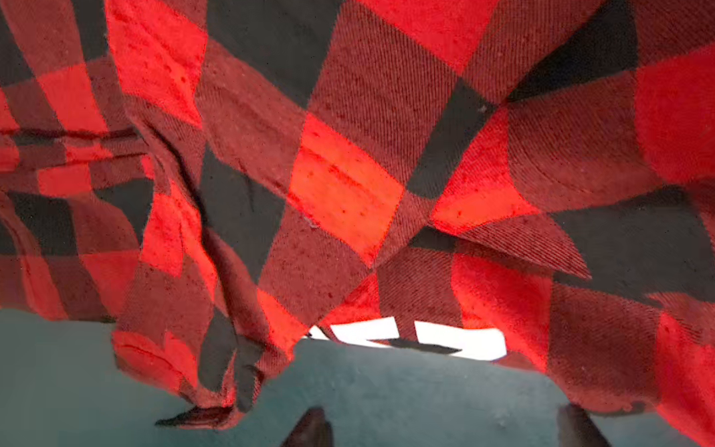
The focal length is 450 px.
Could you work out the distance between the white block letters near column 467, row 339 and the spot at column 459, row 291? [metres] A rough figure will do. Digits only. 0.02
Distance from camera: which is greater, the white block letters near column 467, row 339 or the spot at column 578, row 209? white block letters near column 467, row 339
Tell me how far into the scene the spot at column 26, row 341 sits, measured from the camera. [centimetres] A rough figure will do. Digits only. 40
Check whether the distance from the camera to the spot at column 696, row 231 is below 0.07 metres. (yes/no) No.
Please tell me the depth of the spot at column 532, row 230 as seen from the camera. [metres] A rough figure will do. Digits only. 0.14
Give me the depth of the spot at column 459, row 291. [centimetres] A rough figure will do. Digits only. 16
